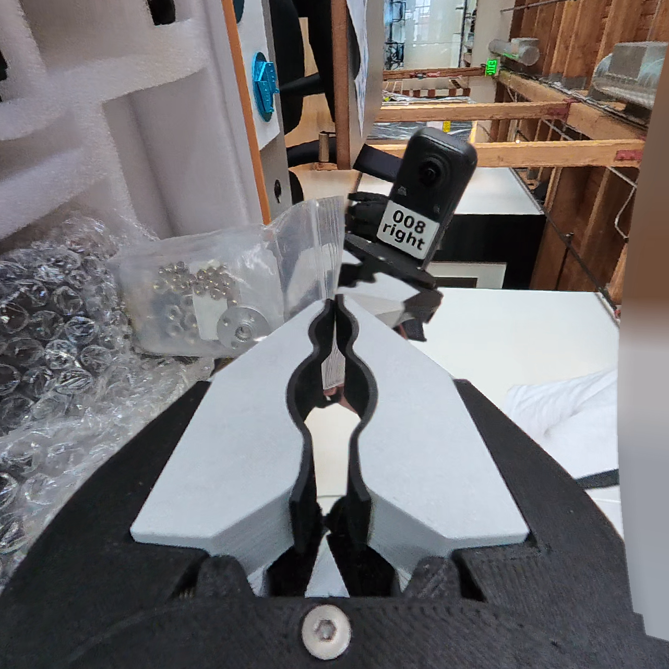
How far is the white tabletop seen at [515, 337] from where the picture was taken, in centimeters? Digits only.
378.4
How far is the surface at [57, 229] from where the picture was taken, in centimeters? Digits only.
16.1
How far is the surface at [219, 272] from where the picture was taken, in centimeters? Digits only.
17.0
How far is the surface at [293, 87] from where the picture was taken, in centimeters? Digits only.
127.9
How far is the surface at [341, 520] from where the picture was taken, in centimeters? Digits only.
31.3
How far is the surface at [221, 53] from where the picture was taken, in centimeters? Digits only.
27.9
